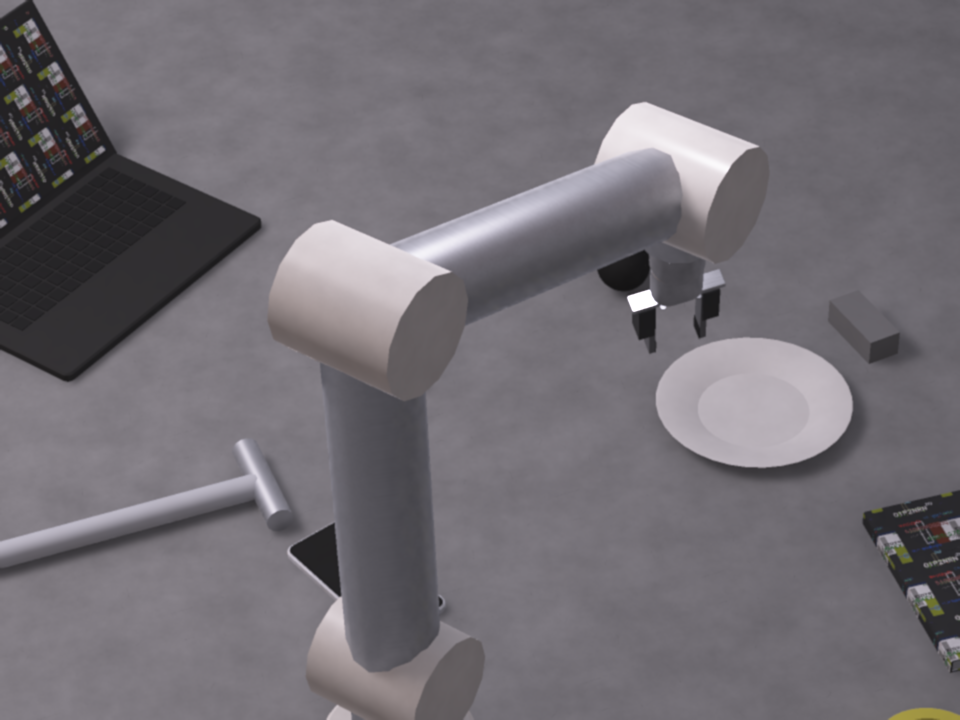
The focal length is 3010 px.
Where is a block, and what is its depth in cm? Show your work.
Location: (863, 327)
Opposite edges: (836, 298), (891, 355)
Size in the image = √((891 - 836)² + (355 - 298)²) = 79 px
Actual size ≈ 8.4 cm
Distance = focal length × actual size / size in the image = 3010 × 8.4 / 79 = 320.1 cm
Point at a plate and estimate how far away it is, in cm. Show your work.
Location: (754, 402)
Opposite edges: (656, 402), (851, 402)
Size in the image = 851 - 656 = 195 px
Actual size ≈ 19.4 cm
Distance = focal length × actual size / size in the image = 3010 × 19.4 / 195 = 299.5 cm
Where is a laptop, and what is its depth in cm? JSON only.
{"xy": [86, 217], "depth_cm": 325.2}
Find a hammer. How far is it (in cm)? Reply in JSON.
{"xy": [162, 511], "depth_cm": 288.6}
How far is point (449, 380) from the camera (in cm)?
305.8
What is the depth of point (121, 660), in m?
2.767
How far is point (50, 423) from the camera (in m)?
3.018
